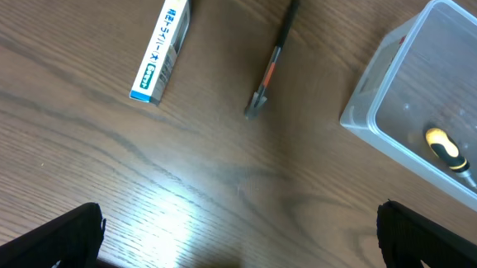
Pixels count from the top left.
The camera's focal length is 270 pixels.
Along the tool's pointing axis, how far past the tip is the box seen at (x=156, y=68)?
Looks like 208 mm.
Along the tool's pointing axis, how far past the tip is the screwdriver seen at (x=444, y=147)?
Looks like 261 mm.
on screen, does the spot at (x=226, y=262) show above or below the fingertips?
In the picture, the spot at (x=226, y=262) is below the fingertips.
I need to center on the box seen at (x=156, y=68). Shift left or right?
Left.
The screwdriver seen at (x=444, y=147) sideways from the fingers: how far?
It comes to 289 mm to the right.
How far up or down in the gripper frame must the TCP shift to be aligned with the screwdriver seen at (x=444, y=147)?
Shift 134 mm down.
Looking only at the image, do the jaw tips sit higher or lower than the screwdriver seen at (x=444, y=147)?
In the image, the jaw tips appear lower than the screwdriver seen at (x=444, y=147).
